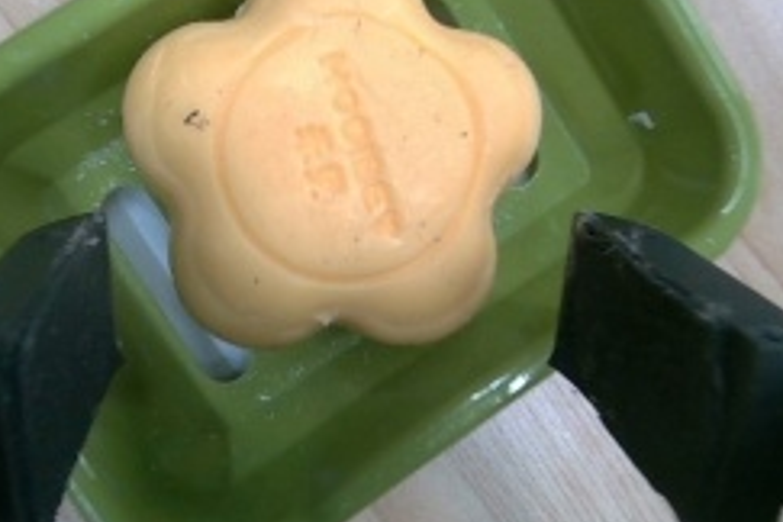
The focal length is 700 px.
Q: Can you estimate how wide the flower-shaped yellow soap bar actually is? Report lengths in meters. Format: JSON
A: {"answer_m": 0.05}
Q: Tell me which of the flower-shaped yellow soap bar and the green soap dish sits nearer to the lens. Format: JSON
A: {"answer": "flower-shaped yellow soap bar"}
